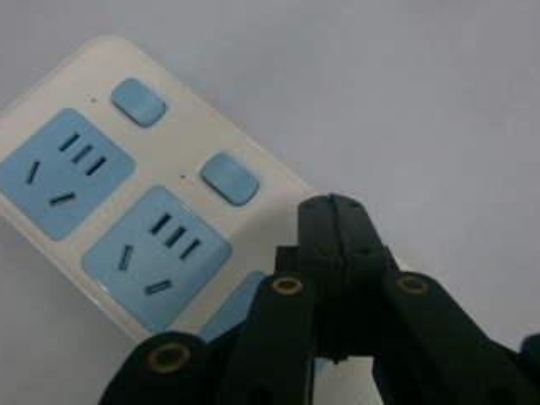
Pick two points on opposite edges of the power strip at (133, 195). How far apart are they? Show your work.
Real size ≈ 7.0 cm
Edge pixels: (68, 276), (207, 104)
Size in pixels = sqrt((207 - 68)^2 + (276 - 104)^2) = 221 px
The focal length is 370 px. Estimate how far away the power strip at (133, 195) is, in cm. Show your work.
Depth = focal length * real size / size in pixels = 370 * 7.0 / 221 = 11.7 cm
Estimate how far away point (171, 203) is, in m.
0.117
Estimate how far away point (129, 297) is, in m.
0.109
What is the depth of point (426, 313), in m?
0.064
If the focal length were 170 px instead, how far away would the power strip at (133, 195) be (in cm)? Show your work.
Depth = focal length * real size / size in pixels = 170 * 7.0 / 221 = 5.4 cm
